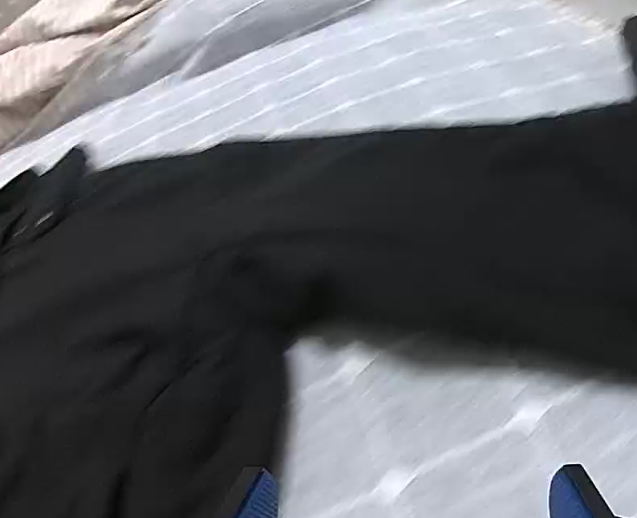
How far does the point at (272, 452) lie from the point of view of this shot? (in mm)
217mm
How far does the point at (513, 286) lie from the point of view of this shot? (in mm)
227mm
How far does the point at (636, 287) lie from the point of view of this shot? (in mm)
209mm
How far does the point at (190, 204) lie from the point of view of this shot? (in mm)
373mm
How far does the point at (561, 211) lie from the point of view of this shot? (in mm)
248mm
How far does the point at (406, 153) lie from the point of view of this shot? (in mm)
324mm
